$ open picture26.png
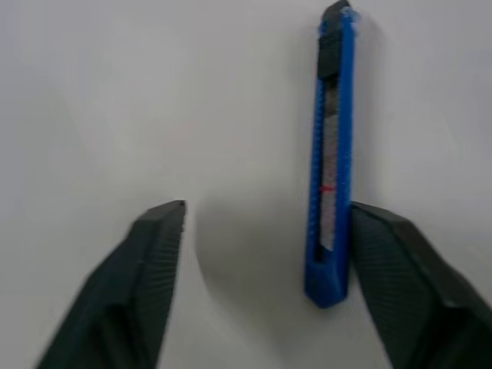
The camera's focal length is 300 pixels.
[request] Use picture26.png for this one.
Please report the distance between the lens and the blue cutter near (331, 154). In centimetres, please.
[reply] 9.5 centimetres
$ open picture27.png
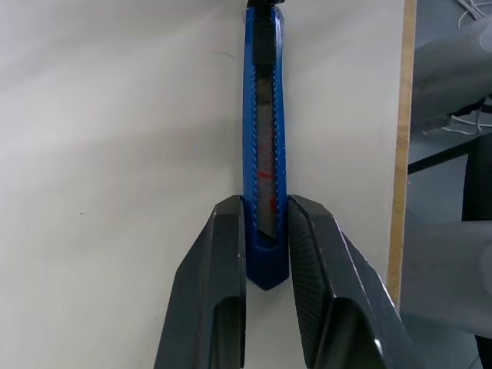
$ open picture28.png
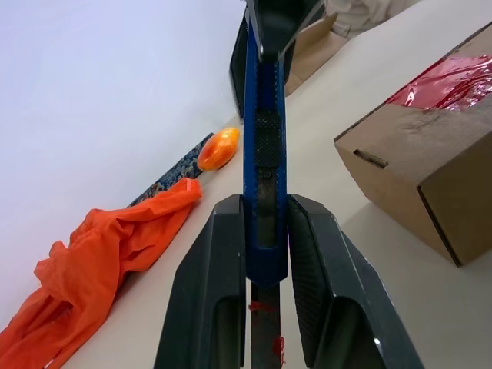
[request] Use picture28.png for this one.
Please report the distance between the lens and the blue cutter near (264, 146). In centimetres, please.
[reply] 9.8 centimetres
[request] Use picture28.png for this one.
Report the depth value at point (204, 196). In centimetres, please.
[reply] 53.7 centimetres
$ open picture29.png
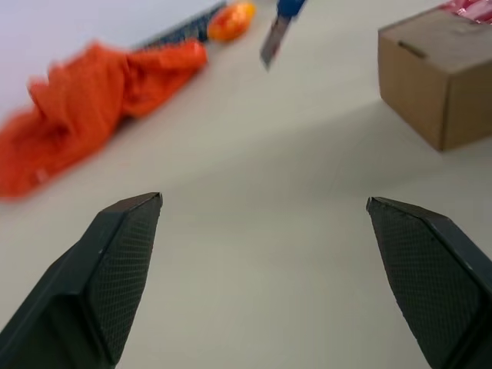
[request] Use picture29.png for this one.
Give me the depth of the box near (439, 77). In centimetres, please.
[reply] 18.9 centimetres
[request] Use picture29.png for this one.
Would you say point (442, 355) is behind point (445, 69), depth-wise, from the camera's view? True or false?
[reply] False
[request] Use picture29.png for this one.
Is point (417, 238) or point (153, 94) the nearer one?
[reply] Point (417, 238)
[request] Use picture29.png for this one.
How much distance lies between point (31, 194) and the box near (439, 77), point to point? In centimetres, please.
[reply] 48.9 centimetres
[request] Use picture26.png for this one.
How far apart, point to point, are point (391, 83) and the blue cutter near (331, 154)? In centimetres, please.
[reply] 3.4 centimetres
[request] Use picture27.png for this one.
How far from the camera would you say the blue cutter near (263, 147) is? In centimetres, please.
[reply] 9.8 centimetres
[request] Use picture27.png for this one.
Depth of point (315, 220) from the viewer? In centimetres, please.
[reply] 7.4 centimetres
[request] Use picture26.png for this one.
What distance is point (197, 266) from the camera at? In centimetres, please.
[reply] 10.5 centimetres
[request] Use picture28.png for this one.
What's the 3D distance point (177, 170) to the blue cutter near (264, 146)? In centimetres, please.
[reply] 51.9 centimetres
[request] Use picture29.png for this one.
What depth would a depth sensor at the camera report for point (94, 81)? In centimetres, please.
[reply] 41.3 centimetres
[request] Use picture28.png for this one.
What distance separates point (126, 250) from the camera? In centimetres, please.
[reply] 43.6 centimetres
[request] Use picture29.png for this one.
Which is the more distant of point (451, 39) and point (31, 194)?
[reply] Point (31, 194)
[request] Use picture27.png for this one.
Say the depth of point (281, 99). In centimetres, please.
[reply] 10.4 centimetres
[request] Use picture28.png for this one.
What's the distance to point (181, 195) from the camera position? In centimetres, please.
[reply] 45.7 centimetres
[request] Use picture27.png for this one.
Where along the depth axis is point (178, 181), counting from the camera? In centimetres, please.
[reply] 10.4 centimetres
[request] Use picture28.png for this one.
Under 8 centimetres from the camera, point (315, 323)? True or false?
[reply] True
